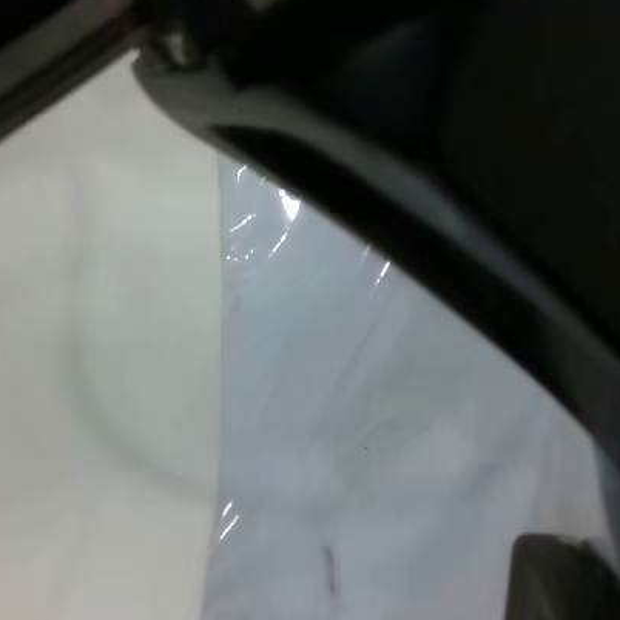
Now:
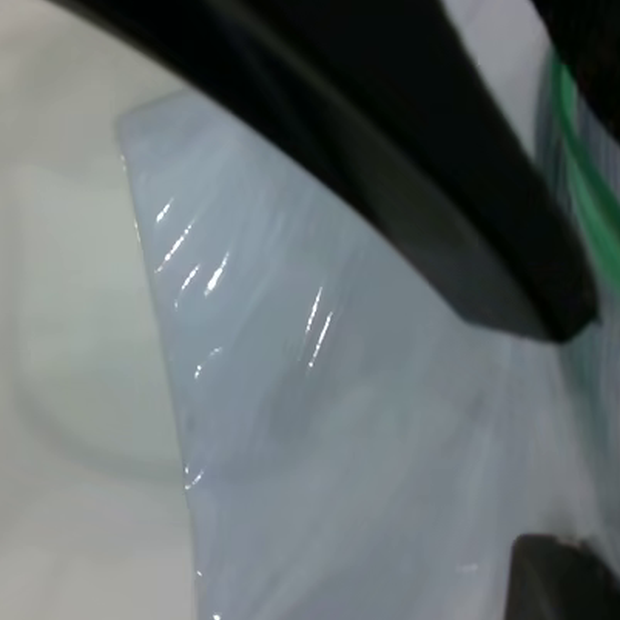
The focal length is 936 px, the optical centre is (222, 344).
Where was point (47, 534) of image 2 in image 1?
[122, 517]
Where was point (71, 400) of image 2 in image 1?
[153, 375]
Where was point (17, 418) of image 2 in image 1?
[94, 391]
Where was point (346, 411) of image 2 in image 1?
[456, 407]
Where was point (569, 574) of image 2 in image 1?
on the gripper
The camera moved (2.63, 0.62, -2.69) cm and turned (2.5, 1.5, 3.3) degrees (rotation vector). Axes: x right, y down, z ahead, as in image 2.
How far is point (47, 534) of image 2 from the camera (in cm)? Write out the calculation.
In image 1: (122, 517)
Lens distortion: small
Without the rotation = (122, 517) rotated by (-2.5, -1.5, -3.3) degrees = (108, 566)
Disparity in x = 108 - 47 = 61 px
Pixels from centre = 108 - 222 = -114 px
Depth = (focal length · move right - pixels from centre · move ahead) / disparity = (936 · 2.63 - (-114) · (-2.69)) / 61 = (2461.68 - 306.66) / 61 = 2155.02 / 61 = 35.3 cm
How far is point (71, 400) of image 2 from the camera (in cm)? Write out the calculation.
In image 1: (153, 375)
Lens distortion: small
Without the rotation = (153, 375) rotated by (-2.5, -1.5, -3.3) degrees = (131, 421)
Disparity in x = 131 - 71 = 60 px
Pixels from centre = 131 - 222 = -91 px
Depth = (focal length · move right - pixels from centre · move ahead) / disparity = (936 · 2.63 - (-91) · (-2.69)) / 60 = (2461.68 - 244.79) / 60 = 2216.89 / 60 = 36.9 cm
